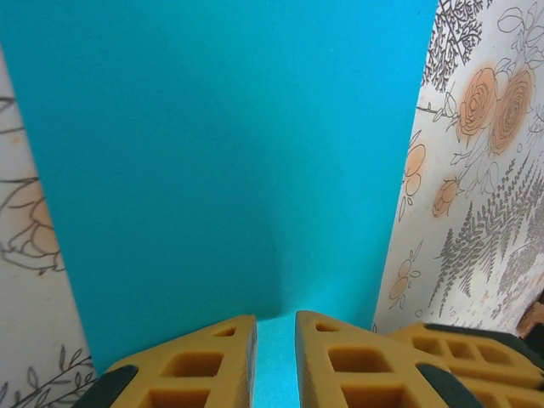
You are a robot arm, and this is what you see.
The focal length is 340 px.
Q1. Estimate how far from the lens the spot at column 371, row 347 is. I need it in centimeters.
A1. 7.0 centimeters

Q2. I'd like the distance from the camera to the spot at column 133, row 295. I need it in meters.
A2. 0.067 meters

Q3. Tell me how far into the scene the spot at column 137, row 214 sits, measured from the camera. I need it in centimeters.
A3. 6.2 centimeters

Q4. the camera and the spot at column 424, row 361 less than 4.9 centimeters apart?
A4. no

